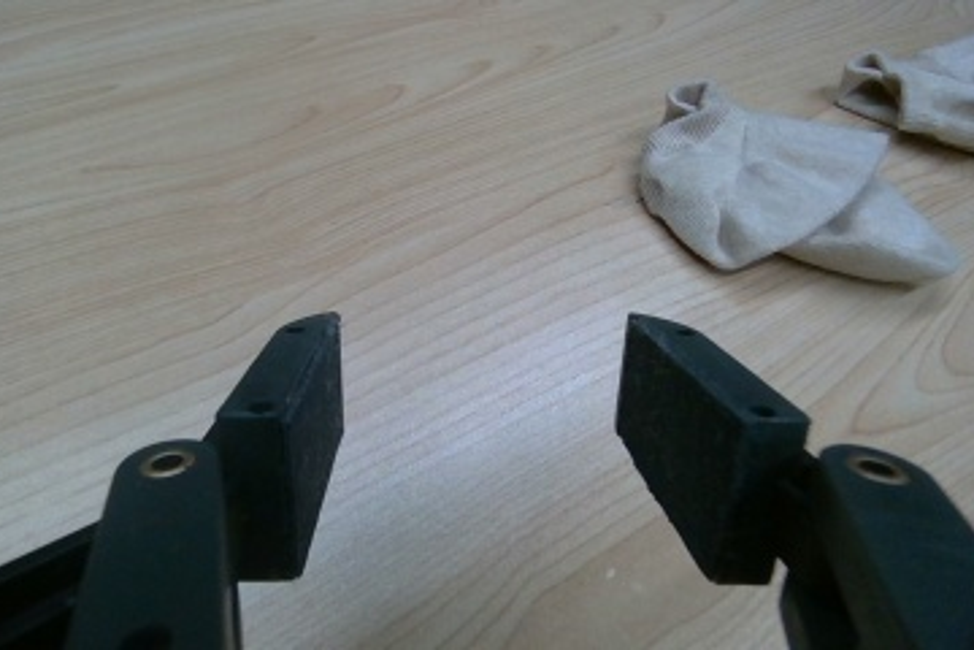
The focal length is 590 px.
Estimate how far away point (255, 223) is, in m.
0.217
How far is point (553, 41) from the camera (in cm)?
30.8
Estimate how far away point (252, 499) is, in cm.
7.3
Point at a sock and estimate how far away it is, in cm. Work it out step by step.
Position in the image: (761, 185)
Edges: (646, 154), (951, 246)
Size in the image = √((951 - 646)² + (246 - 154)²) = 319 px
Physical size ≈ 11.1 cm
Distance from the camera = focal length × physical size / size in the image = 590 × 11.1 / 319 = 20.5 cm
